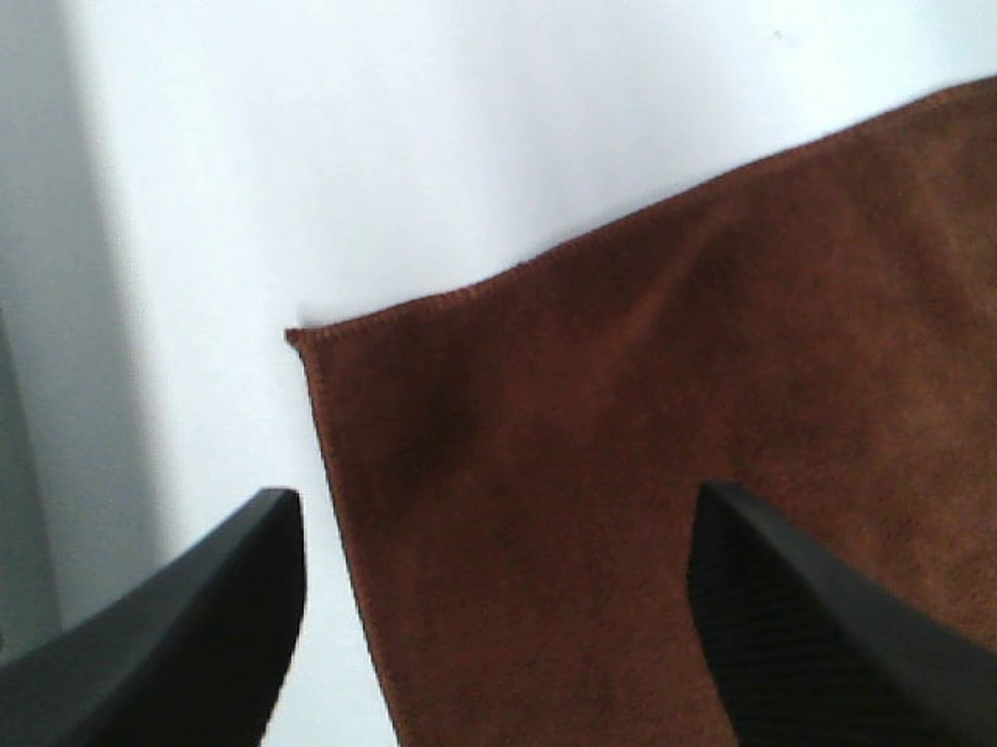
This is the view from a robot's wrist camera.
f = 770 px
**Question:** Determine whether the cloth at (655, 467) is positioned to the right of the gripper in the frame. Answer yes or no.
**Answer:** Yes.

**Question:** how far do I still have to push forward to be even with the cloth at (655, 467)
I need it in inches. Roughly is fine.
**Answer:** 4 in.

